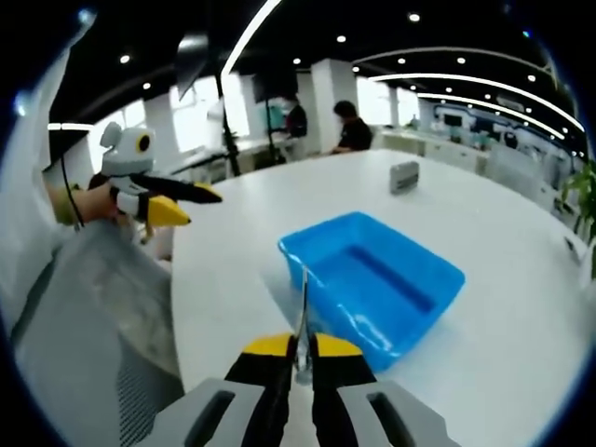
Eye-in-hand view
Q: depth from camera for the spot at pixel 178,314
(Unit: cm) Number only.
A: 20.0
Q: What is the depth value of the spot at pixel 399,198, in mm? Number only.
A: 418
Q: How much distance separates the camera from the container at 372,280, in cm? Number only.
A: 22.0
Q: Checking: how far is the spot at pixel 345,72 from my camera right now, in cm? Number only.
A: 282.8
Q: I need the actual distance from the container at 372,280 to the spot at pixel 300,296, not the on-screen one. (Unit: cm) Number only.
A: 8.8
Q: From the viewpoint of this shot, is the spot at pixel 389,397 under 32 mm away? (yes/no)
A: no
